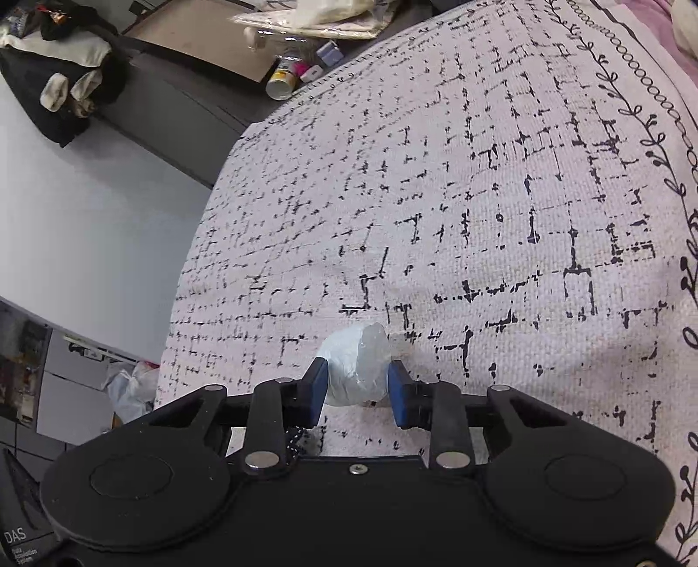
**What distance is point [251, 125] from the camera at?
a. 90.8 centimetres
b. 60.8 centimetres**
b

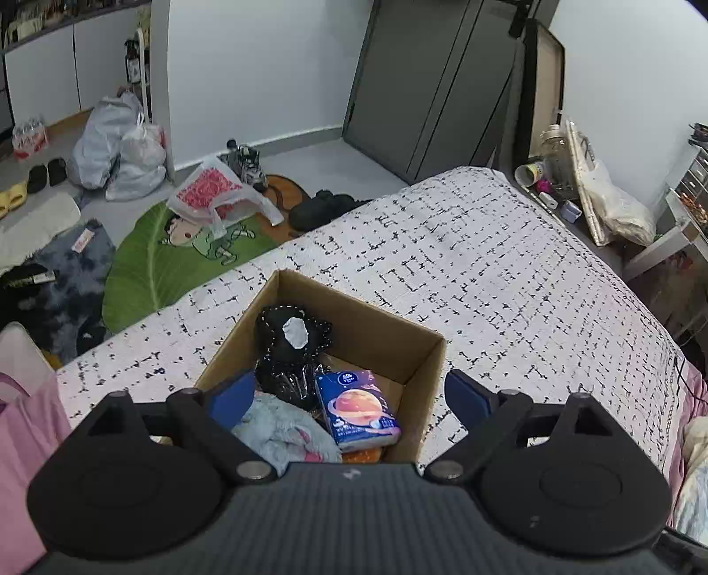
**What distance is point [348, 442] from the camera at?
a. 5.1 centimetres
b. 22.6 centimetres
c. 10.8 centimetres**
b

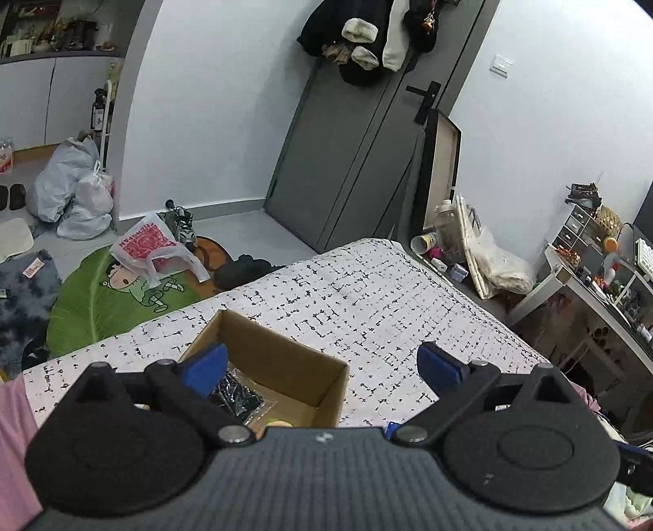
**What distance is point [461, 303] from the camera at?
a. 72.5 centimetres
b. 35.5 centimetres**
a

